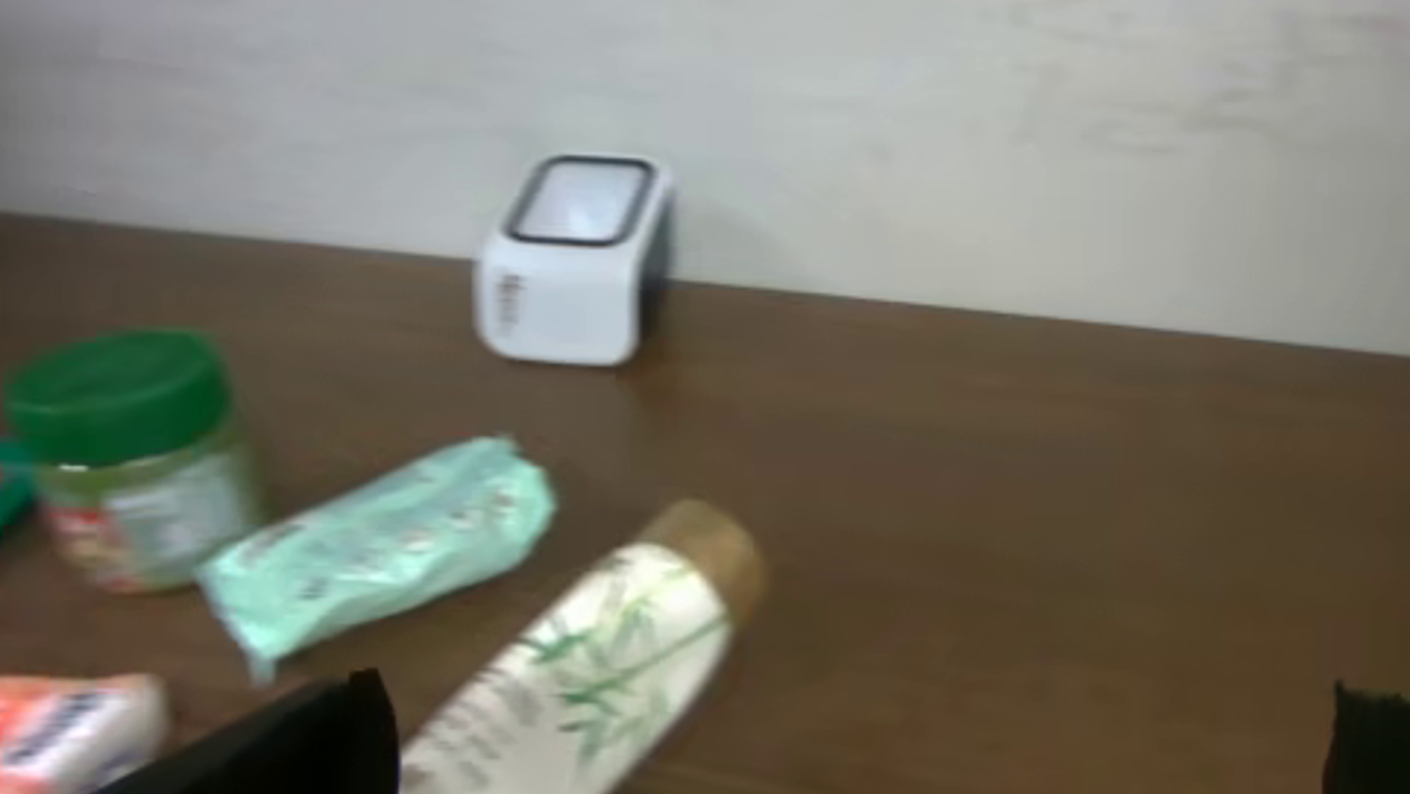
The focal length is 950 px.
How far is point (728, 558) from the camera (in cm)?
32.7
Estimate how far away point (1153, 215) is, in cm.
59.0
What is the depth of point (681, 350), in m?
0.567
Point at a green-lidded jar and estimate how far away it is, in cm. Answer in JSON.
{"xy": [121, 405], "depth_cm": 32.6}
